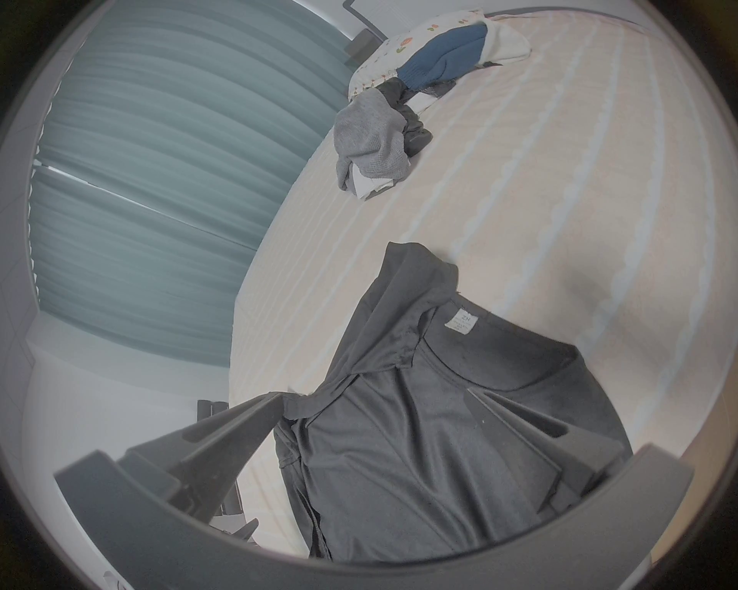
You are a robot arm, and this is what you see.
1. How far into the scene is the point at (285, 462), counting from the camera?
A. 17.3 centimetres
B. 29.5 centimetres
B
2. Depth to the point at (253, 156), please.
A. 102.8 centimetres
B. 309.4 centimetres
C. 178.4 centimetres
A
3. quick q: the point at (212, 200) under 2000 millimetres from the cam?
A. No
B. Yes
B
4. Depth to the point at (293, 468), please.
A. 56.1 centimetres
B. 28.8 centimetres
B
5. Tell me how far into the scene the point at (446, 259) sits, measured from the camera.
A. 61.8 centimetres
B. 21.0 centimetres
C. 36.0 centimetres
B
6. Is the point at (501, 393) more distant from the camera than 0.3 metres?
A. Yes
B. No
B
